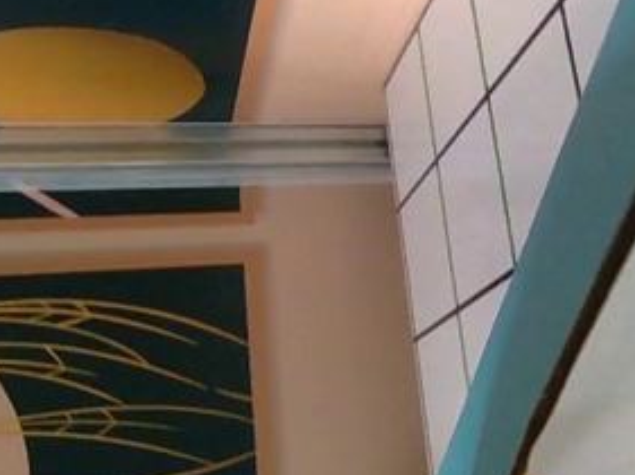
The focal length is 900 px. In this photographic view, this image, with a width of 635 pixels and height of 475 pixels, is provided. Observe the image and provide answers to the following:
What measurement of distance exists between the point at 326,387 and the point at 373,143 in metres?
0.21

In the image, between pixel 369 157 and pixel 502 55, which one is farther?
pixel 369 157

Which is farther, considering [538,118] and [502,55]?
[502,55]

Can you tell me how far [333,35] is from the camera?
618 mm

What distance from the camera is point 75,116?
28.20 inches

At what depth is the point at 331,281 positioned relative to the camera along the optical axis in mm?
757

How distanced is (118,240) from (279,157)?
0.472 feet

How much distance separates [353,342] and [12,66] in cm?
32.8

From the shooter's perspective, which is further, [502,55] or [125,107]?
[125,107]

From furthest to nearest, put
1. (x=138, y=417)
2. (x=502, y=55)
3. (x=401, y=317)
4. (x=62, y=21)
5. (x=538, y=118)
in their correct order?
1. (x=401, y=317)
2. (x=138, y=417)
3. (x=62, y=21)
4. (x=502, y=55)
5. (x=538, y=118)

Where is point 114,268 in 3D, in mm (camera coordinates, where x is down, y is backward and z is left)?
(23, -737, 157)

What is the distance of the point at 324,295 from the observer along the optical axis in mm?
753

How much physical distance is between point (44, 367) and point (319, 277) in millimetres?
220

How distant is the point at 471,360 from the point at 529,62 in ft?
0.64

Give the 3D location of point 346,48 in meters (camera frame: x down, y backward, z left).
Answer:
(-0.134, -0.637, -0.022)

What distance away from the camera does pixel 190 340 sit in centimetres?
72.9

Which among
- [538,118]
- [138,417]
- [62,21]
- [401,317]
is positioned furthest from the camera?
[401,317]

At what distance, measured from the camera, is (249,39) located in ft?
2.03

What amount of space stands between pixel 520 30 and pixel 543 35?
2.8cm

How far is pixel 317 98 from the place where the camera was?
28.13 inches

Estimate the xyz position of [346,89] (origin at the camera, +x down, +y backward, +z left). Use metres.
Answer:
(-0.116, -0.704, -0.024)

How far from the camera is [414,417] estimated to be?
2.397 feet

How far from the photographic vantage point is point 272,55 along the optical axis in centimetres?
64.2
